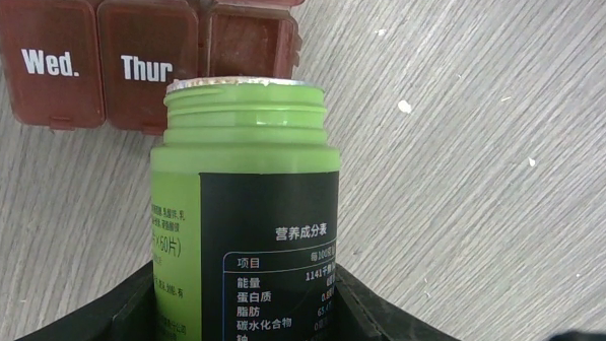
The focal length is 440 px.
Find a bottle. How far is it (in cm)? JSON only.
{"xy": [246, 161], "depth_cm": 9.2}
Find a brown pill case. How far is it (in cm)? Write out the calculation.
Location: (96, 48)
Endpoints: (3, 68), (300, 38)
Span in pixels = sqrt((300 - 3)^2 + (68 - 38)^2) = 299 px
Real span ≈ 8.8 cm
Depth = focal length * real span / span in pixels = 440 * 8.8 / 299 = 12.9 cm
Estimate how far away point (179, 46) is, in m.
0.125
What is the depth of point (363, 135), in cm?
16.8
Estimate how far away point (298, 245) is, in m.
0.097
